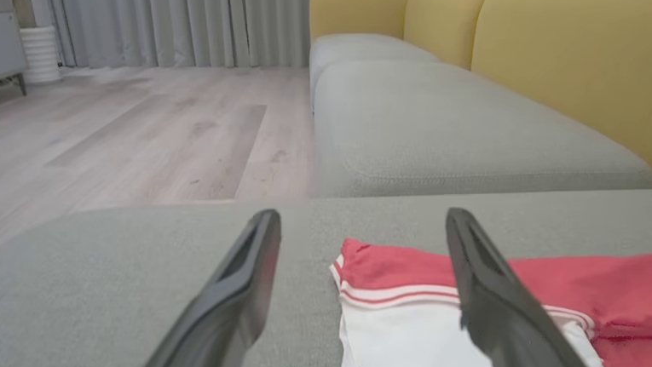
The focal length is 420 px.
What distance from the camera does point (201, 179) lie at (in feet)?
4.793

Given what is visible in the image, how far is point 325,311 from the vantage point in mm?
285

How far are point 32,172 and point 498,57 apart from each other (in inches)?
65.46

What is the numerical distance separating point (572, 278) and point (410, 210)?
0.616ft

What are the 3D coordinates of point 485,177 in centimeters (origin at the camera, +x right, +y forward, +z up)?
(24.4, 62.0, 1.0)

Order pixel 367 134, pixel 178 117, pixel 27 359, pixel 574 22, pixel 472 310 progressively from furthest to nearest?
1. pixel 178 117
2. pixel 574 22
3. pixel 367 134
4. pixel 27 359
5. pixel 472 310

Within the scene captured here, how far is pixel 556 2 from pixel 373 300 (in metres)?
1.085

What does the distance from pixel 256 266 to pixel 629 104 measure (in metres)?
0.926

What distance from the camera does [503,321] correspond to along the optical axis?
7.3 centimetres

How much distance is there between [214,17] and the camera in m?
3.498

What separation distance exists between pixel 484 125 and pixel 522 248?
0.458m

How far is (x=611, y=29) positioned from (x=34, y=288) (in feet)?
3.396

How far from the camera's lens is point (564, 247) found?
1.119ft

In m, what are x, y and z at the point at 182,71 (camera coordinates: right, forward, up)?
(-1.138, 3.438, 0.902)

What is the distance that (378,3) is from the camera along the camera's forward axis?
2661 mm

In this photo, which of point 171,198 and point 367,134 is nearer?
point 367,134

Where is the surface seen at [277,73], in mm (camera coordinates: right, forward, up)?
(-387, 3415, 889)

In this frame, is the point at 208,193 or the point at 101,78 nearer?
the point at 208,193

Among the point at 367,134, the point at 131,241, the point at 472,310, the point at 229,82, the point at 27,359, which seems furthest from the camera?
the point at 229,82

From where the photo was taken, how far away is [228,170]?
1.531m

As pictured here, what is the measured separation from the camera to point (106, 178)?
1468 mm

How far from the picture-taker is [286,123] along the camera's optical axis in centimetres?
209.5

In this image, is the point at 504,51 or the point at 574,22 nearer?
the point at 574,22
